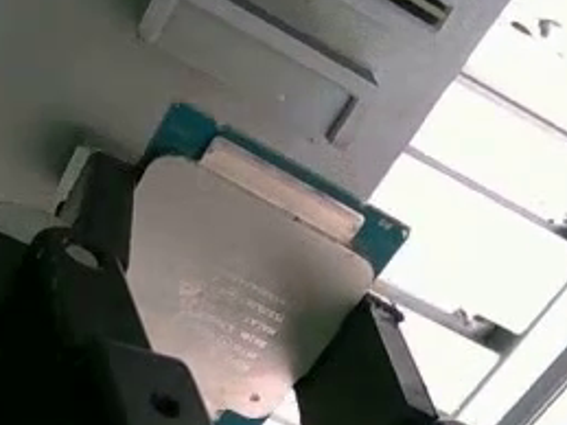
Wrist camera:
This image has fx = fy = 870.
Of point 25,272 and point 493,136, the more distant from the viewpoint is point 493,136.
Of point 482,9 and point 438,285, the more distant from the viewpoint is point 438,285.
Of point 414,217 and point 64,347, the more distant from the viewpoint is point 414,217.
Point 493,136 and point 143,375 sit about 174 mm from each other.
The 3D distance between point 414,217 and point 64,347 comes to 171 mm.
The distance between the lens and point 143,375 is 86 mm.
